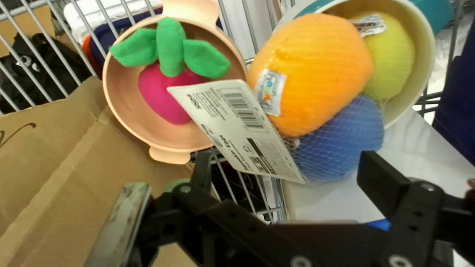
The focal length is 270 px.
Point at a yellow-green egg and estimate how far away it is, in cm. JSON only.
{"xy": [389, 56], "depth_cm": 19.9}
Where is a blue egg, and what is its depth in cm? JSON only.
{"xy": [337, 140], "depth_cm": 18.7}
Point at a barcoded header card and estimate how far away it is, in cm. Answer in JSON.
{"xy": [238, 130], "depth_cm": 18.9}
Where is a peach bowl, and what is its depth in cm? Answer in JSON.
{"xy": [122, 89], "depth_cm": 23.1}
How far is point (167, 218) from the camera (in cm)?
10.6
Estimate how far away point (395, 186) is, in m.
0.120
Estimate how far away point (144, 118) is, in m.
0.246
